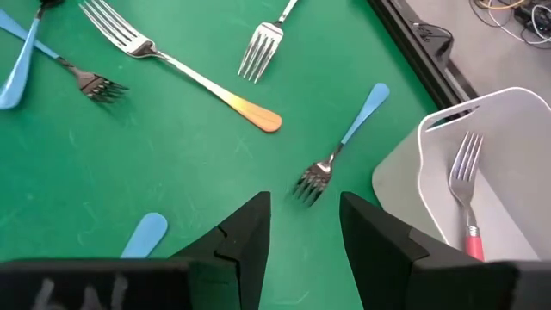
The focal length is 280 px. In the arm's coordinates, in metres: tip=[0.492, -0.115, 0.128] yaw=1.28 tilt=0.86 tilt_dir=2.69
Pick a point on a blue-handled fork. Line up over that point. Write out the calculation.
Blue-handled fork: at (345, 141)
Spot straight below the gripper: (264, 253)
Error right in the image ≈ 0.075 m
Error up in the image ≈ 0.105 m
Image right, in the arm's axes = (cos(yaw), sin(yaw)) = (cos(1.28), sin(1.28)) = (0.287, 0.958)
Image up, in the arm's axes = (-sin(yaw), cos(yaw)) = (-0.958, 0.287)
Move = error right * image right + error up * image up = 0.075 * (0.287, 0.958) + 0.105 * (-0.958, 0.287) = (-0.079, 0.102) m
Goal = tip + move = (0.492, -0.115) + (-0.079, 0.102) = (0.413, -0.013) m
Distance to move = sqrt((-0.079)^2 + 0.102^2) = 0.129 m
Already lined up (within 0.02 m)? 0.129 >= 0.02, so no
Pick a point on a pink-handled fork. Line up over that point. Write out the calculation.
Pink-handled fork: at (467, 207)
Spot straight below the gripper: (264, 253)
Error right in the image ≈ 0.192 m
Error up in the image ≈ 0.046 m
Image right, in the arm's axes = (cos(yaw), sin(yaw)) = (cos(1.28), sin(1.28)) = (0.287, 0.958)
Image up, in the arm's axes = (-sin(yaw), cos(yaw)) = (-0.958, 0.287)
Move = error right * image right + error up * image up = 0.192 * (0.287, 0.958) + 0.046 * (-0.958, 0.287) = (0.011, 0.197) m
Goal = tip + move = (0.492, -0.115) + (0.011, 0.197) = (0.503, 0.082) m
Distance to move = sqrt(0.011^2 + 0.197^2) = 0.197 m
Already lined up (within 0.02 m)? 0.197 >= 0.02, so no
